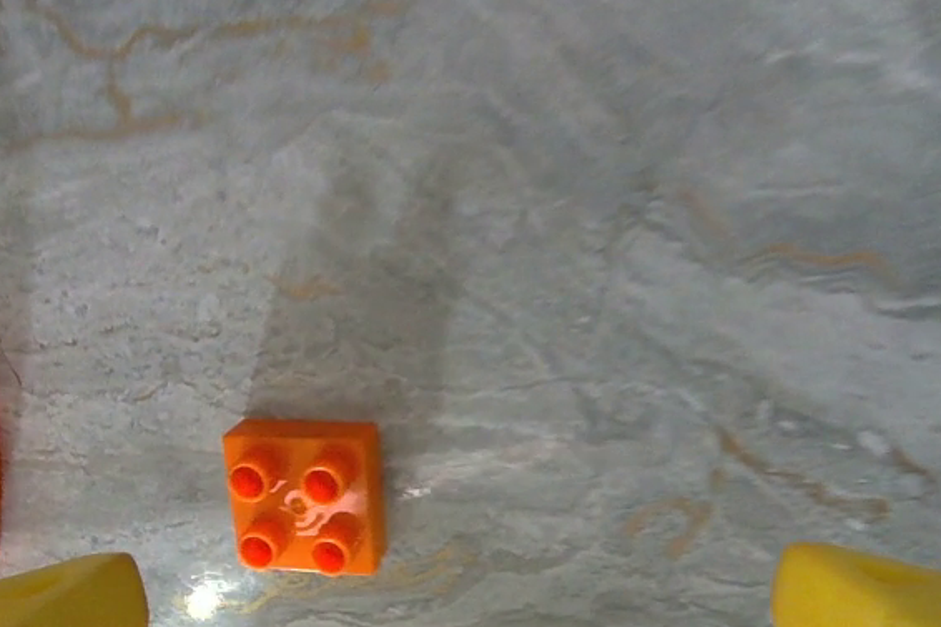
The range from the camera to the small orange brick is 13 centimeters.
To center on the small orange brick, the arm must translate left.
